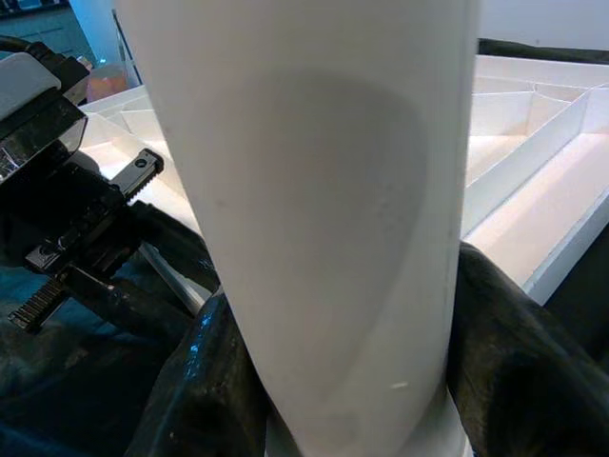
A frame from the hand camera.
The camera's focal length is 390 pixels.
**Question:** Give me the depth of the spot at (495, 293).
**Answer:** About 2.4 in.

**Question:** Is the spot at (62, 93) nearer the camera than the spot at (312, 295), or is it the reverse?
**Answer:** The spot at (312, 295).

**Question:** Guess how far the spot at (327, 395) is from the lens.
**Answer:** About 2.4 in.

